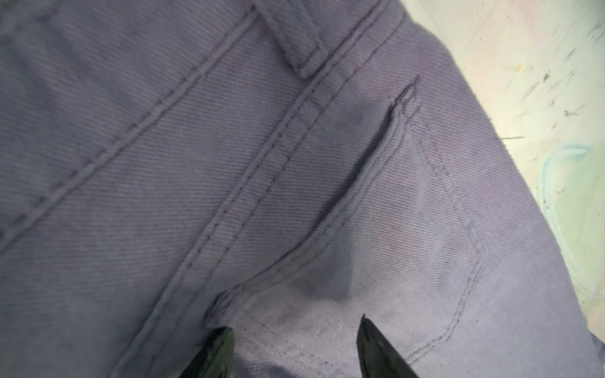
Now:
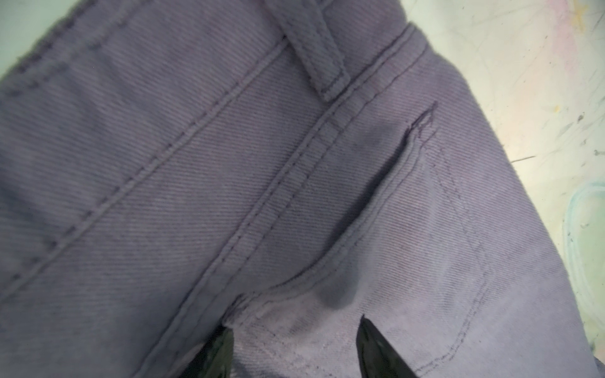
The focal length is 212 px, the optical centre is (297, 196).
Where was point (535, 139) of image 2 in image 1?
[499, 101]
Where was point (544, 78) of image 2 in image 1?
[502, 35]
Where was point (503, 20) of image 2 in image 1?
out of view
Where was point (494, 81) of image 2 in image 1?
[447, 39]
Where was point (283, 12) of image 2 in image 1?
out of view
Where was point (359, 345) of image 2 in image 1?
on the gripper
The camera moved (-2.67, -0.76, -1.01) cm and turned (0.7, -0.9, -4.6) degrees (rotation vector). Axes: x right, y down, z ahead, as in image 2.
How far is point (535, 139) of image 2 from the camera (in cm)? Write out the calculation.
Same point in image 1: (499, 101)
Lens distortion: small
Without the rotation = (499, 101) rotated by (-0.7, 0.9, 4.6) degrees = (511, 119)
Shift in x = 511 - 535 = -24 px
Pixels from centre = 511 - 297 = 214 px
Depth = (focal length * move right - pixels from centre * move ahead) / shift = (212 * (-2.67) - 214 * (-1.01)) / (-24) = (-566.04 - (-216.14)) / (-24) = -349.9 / (-24) = 14.6 cm
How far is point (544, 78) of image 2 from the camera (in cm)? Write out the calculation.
Same point in image 1: (502, 35)
Lens distortion: small, but non-square pixels can throw off triangulation
Estimated depth ~ 13.5 cm
